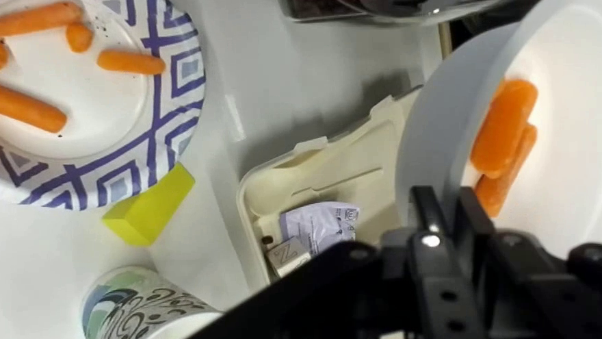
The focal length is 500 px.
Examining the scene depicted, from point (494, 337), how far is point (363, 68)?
40.1 cm

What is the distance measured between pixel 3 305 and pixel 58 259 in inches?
1.56

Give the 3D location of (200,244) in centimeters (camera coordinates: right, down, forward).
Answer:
(-7.9, 6.0, 40.9)

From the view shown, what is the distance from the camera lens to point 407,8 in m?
0.329

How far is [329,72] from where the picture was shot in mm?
450

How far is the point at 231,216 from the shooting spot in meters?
0.422

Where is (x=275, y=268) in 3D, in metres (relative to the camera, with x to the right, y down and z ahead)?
(-0.021, 0.084, 0.429)

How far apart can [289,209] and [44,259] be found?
0.187 metres

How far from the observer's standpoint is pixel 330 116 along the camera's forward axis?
461mm

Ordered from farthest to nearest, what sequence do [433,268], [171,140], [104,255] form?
[104,255]
[171,140]
[433,268]

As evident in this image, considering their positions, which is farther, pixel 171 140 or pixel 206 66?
pixel 206 66

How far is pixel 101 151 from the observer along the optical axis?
343 mm

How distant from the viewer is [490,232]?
0.130 m

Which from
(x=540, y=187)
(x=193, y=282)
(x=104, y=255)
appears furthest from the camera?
(x=193, y=282)

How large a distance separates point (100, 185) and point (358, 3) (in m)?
0.200

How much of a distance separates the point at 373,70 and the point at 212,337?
0.417m

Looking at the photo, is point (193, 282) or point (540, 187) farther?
point (193, 282)

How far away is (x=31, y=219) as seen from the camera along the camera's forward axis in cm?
33.4

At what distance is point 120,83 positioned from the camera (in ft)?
1.128

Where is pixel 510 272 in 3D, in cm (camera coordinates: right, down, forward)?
(4.7, 2.3, 10.9)

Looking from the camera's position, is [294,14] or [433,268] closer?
[433,268]

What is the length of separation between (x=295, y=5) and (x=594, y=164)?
0.221m

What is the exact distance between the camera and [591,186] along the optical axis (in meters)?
0.255
